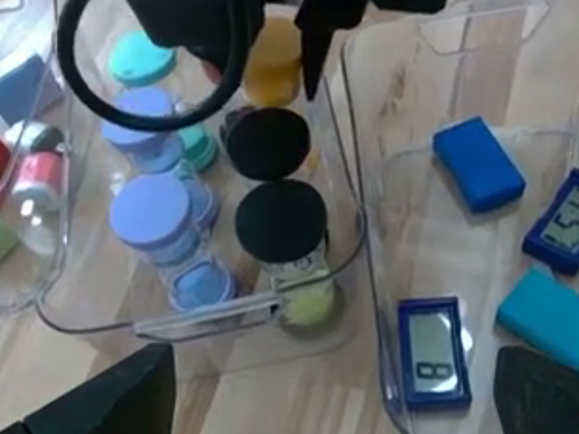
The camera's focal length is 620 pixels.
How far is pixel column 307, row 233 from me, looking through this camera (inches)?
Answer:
Approximately 11.8 inches.
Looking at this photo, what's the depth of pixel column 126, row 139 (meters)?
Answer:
Around 0.357 meters.
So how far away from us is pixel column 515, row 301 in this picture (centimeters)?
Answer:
It's roughly 34.9 centimeters from the lens.
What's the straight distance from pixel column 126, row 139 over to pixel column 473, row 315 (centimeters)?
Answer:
Roughly 22.9 centimeters in a straight line.
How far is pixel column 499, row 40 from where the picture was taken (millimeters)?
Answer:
It's 492 millimeters away.
